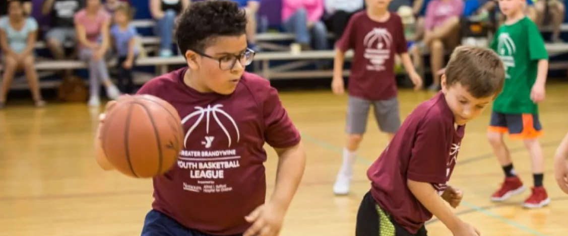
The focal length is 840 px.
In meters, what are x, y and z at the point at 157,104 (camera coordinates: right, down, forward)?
(-0.44, -0.05, 2.94)

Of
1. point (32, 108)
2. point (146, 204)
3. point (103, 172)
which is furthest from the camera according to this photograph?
point (32, 108)

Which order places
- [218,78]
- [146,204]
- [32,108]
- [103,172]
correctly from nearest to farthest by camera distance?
[218,78] → [146,204] → [103,172] → [32,108]

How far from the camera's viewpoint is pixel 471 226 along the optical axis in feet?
10.5

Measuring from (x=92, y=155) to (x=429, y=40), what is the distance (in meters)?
6.52

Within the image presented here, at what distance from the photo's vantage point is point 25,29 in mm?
12209

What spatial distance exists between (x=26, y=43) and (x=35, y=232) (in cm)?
733

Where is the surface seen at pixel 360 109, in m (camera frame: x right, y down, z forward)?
(0.60, -0.06, 6.52)

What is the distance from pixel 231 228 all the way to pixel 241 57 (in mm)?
654

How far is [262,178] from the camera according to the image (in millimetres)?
3227

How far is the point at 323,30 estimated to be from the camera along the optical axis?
1308 cm

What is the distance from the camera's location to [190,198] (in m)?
3.11

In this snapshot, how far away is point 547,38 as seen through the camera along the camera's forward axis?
47.8ft

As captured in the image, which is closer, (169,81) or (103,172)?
(169,81)

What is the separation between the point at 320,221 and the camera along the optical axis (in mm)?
5659

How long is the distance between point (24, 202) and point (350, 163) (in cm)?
249

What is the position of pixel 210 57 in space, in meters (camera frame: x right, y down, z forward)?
(-0.26, -0.22, 3.01)

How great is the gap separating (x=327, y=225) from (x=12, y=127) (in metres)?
5.91

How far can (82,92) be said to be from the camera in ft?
41.2

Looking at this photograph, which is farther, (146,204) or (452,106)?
(146,204)

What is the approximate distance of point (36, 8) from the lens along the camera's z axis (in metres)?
13.4

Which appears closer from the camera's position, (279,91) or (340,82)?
(340,82)

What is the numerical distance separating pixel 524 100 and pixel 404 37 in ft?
3.69
